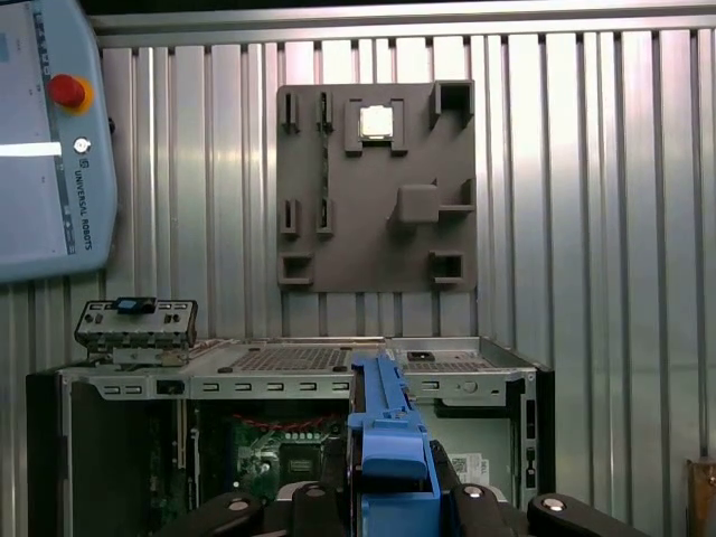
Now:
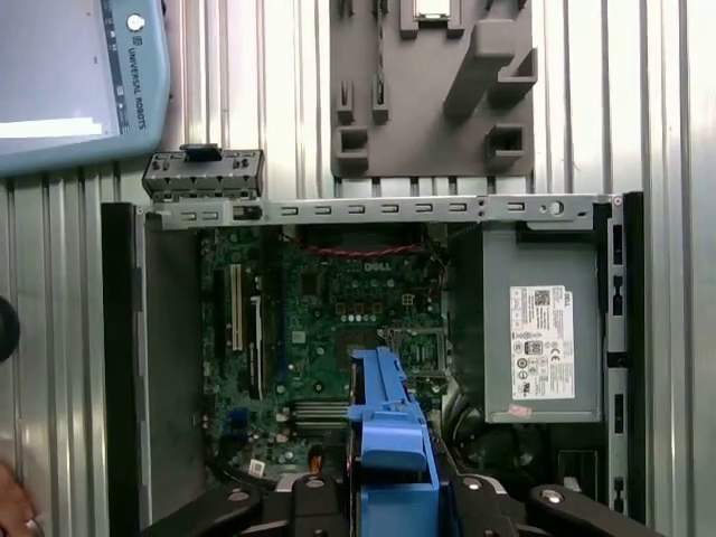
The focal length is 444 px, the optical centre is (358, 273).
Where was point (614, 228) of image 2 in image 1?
[527, 403]
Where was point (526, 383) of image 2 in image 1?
out of view
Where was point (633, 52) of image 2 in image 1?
[574, 170]
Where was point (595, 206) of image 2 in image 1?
[508, 384]
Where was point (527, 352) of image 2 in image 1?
hidden
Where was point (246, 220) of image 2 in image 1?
[169, 395]
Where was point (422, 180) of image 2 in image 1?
[367, 295]
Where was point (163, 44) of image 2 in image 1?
[110, 165]
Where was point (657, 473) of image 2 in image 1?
out of view
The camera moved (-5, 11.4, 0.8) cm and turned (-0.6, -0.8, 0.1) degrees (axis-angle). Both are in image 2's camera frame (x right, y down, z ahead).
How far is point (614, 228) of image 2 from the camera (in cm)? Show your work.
Same point in image 1: (527, 403)
Lens distortion: small
Corrected for the turn = (527, 403) rotated by (0.6, 0.8, -0.1) degrees = (534, 398)
Parallax in y = 398 - 228 = 170 px
Pixels from centre = 398 - 273 = 125 px
Depth = (focal length × move down - pixels from centre × move ahead) / parallax = (444 × 11.4 - 125 × 0.8) / 170 = (5061.6 - 100) / 170 = 4961.6 / 170 = 29.2 cm
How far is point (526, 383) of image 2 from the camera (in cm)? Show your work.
Same point in image 1: out of view, so can't triangulate
Estimated depth ≈ 30.1 cm
